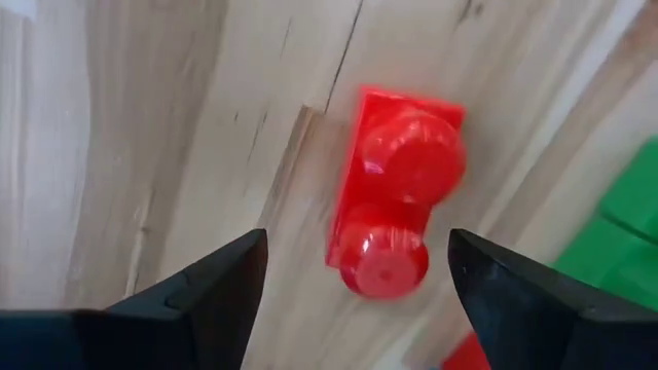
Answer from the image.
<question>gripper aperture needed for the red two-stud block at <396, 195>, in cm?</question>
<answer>2.8 centimetres</answer>
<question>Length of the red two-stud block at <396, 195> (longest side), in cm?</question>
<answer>6.3 centimetres</answer>
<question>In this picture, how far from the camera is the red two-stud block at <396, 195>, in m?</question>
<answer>0.094 metres</answer>
